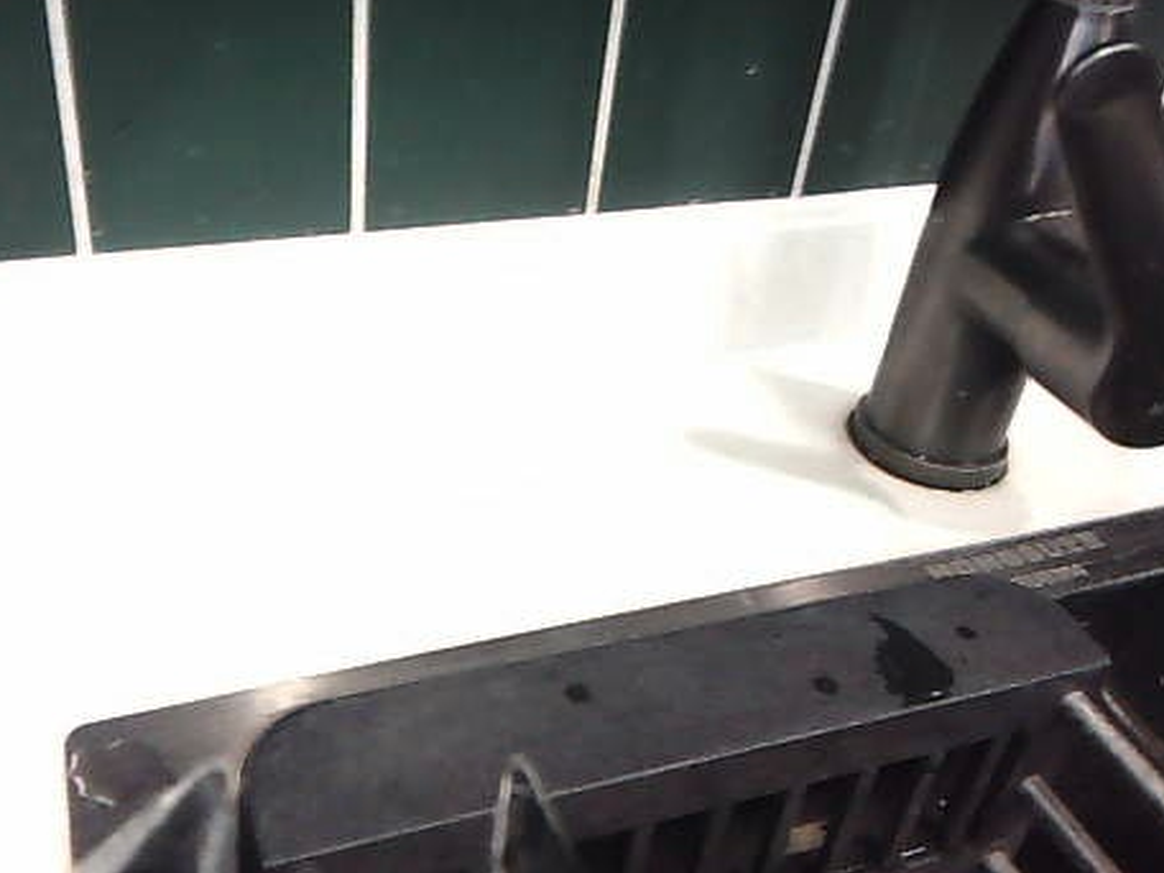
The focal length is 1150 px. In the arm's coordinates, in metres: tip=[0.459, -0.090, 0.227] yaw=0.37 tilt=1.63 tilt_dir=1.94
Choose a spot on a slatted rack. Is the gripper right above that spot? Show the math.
Slatted rack: at (869, 871)
Going straight down, the gripper lands: below the picture
Gap right in the picture ≈ 0.113 m
Gap up in the picture ≈ 0.148 m
Picture right, in the arm's axes = (cos(yaw), sin(yaw)) = (cos(0.37), sin(0.37)) = (0.932, 0.362)
Picture up, in the arm's axes = (-sin(yaw), cos(yaw)) = (-0.362, 0.932)
Move = gap right × picture right + gap up × picture up = 0.113 × (0.932, 0.362) + 0.148 × (-0.362, 0.932) = (0.052, 0.179) m
Goal = tip + move = (0.459, -0.090) + (0.052, 0.179) = (0.511, 0.089) m
Distance to move = √(0.052² + 0.179²) = 0.186 m
Lined up (within 0.02 m)? 0.186 ≥ 0.02, so no
